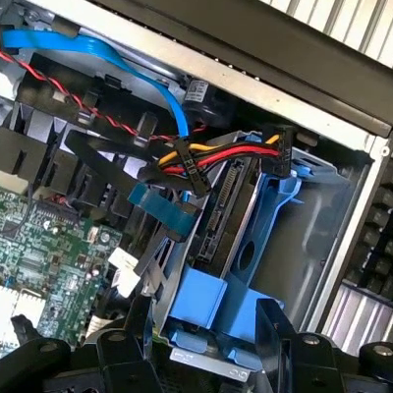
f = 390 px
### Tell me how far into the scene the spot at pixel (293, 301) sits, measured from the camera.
Close to 219 mm.

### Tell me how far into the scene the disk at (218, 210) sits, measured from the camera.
Close to 198 mm.

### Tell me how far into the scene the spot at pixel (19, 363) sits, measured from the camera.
Close to 90 mm.

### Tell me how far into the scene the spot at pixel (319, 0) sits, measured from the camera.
Close to 370 mm.

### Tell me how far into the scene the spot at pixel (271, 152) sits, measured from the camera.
Close to 173 mm.

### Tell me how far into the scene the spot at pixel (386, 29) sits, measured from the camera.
Close to 386 mm.

